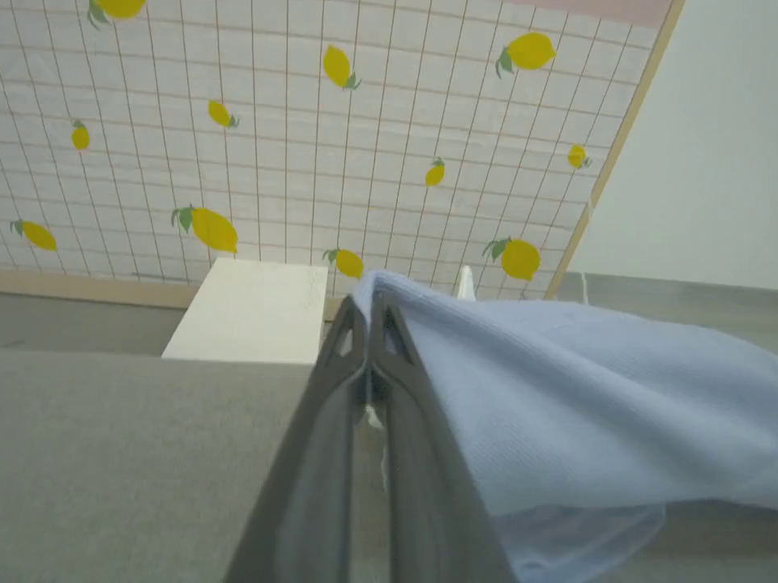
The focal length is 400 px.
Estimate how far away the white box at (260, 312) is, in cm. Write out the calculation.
True span ≈ 21.0 cm
Opposite edges: (188, 306), (323, 319)
Apparent span = sqrt((323 - 188)^2 + (319 - 306)^2) = 136 px
Distance from the camera = focal length * true span / apparent span = 400 * 21.0 / 136 = 61.8 cm
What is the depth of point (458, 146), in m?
0.612
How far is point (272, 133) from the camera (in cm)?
60.4
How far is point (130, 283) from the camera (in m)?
0.761
